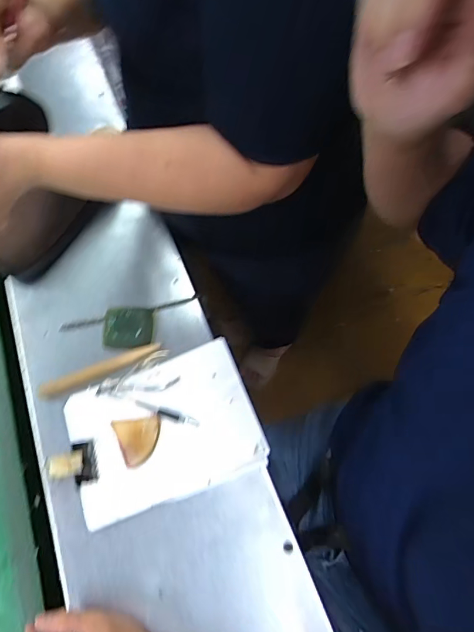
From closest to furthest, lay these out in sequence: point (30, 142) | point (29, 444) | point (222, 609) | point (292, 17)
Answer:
point (30, 142) → point (292, 17) → point (222, 609) → point (29, 444)

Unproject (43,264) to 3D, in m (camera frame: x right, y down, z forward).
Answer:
(-0.284, -0.075, 0.623)

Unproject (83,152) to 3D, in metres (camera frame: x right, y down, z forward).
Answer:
(-0.128, -0.137, 0.354)

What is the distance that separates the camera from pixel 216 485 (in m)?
0.47

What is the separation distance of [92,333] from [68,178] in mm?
255

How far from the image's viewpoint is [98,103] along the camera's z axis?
2.569 ft

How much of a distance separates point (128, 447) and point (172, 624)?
181 millimetres

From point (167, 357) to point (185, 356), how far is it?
0.080 ft

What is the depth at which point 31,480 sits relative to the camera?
0.52 m

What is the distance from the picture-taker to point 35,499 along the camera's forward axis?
0.51 meters

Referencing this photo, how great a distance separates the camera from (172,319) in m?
0.56

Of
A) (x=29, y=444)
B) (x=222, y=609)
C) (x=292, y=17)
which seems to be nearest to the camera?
(x=292, y=17)

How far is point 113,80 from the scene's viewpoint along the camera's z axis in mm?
776

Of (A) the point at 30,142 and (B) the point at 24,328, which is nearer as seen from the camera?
(A) the point at 30,142

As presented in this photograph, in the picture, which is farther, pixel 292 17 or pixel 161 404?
pixel 161 404

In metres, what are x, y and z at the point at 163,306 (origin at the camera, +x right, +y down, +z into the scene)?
(-0.101, -0.013, 0.585)

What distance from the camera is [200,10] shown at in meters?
0.36

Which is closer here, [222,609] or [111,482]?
[222,609]

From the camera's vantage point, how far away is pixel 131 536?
1.519 ft

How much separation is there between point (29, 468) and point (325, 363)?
2.866ft

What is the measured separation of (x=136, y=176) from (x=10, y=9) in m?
0.17

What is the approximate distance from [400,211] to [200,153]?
0.638ft

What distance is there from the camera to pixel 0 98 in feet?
1.17
